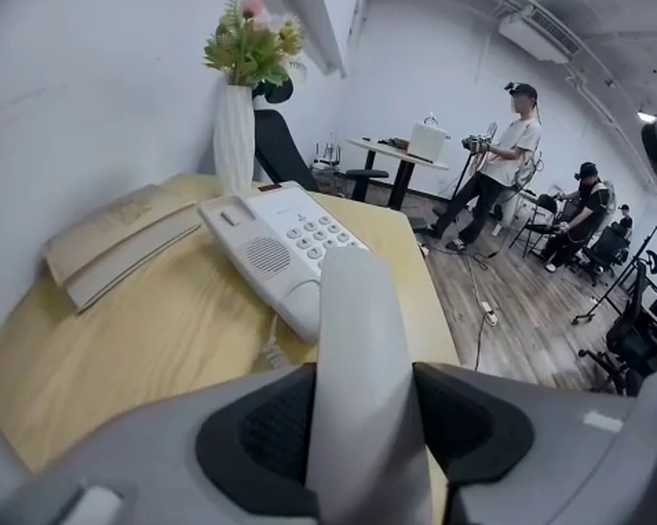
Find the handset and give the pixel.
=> column 362, row 397
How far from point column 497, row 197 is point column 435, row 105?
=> 1.94 m
